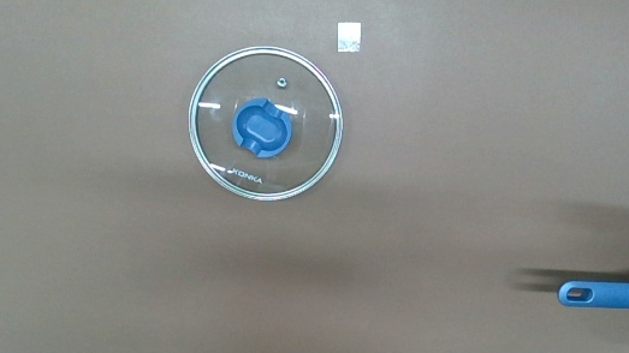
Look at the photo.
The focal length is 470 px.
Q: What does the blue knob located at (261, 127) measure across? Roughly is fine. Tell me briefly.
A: Measured across, the blue knob located at (261, 127) comes to 6 cm.
